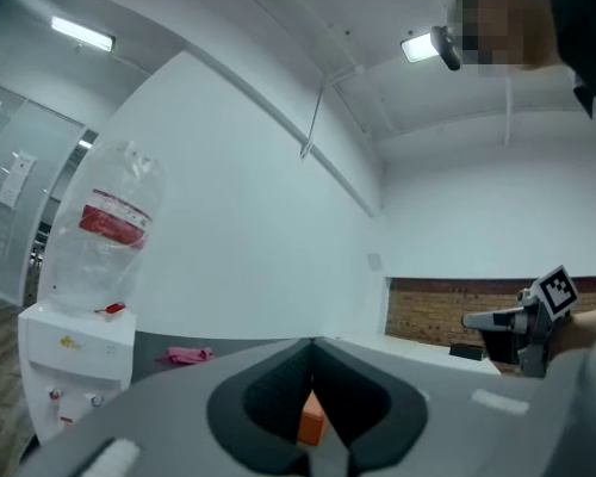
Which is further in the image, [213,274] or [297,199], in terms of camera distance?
[297,199]

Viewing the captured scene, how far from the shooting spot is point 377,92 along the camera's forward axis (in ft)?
4.962

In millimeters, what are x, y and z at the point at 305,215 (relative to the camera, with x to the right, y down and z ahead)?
(49, -151, 1165)

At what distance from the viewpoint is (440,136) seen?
1570mm

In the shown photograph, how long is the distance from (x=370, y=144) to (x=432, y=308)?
192.9cm

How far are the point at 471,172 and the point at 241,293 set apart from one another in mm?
2379

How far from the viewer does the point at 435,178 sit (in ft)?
5.507

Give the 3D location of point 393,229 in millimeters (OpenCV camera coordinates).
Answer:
(1051, -112, 1837)

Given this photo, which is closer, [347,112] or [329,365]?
[329,365]

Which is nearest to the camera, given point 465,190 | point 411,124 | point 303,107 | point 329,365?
point 329,365

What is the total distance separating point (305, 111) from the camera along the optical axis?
120.1 cm

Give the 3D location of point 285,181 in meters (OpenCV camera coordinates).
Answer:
(-0.076, -0.340, 1.068)

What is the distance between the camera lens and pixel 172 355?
1.344 ft

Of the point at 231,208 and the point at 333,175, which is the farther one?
the point at 333,175

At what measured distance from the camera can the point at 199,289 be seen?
0.691 meters

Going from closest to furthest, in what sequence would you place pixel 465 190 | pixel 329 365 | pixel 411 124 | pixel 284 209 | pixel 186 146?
1. pixel 329 365
2. pixel 186 146
3. pixel 284 209
4. pixel 465 190
5. pixel 411 124

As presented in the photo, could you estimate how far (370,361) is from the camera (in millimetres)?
72

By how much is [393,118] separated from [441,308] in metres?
2.090

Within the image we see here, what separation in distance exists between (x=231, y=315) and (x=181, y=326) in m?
0.228

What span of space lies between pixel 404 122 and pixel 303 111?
4.448 ft

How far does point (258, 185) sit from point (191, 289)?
0.594 metres

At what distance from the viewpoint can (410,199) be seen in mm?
1815

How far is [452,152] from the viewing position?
1.611m
